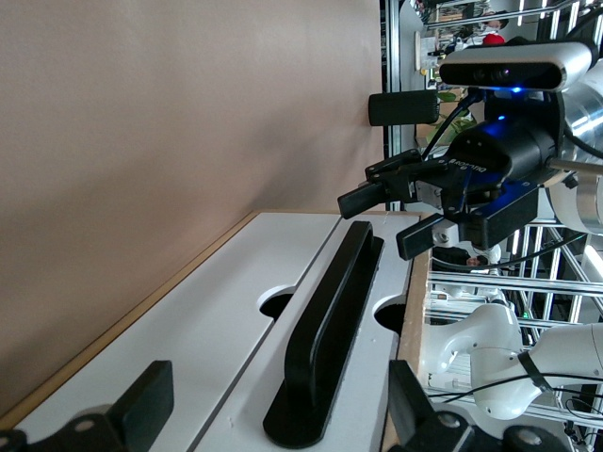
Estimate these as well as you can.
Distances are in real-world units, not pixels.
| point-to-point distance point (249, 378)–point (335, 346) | 5 centimeters |
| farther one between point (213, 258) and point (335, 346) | point (213, 258) |
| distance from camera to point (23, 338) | 21 centimeters |
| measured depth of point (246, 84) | 43 centimeters |
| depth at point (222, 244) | 39 centimeters |
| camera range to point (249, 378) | 21 centimeters |
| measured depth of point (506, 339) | 81 centimeters |
